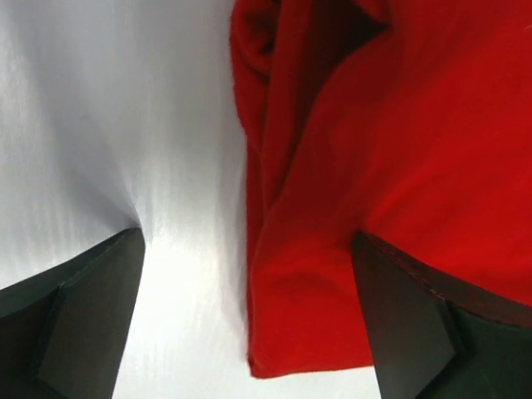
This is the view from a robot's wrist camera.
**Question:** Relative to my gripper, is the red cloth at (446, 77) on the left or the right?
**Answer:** It's right for the red cloth.

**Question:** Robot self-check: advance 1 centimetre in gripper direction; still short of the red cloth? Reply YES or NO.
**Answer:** YES

